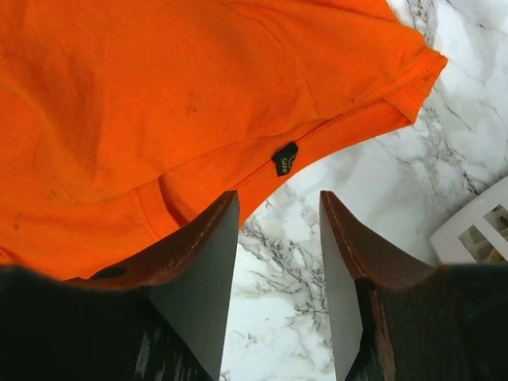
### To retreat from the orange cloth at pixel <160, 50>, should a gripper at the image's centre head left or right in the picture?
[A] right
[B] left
[A] right

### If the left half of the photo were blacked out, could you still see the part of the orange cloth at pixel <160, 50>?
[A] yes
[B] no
[B] no

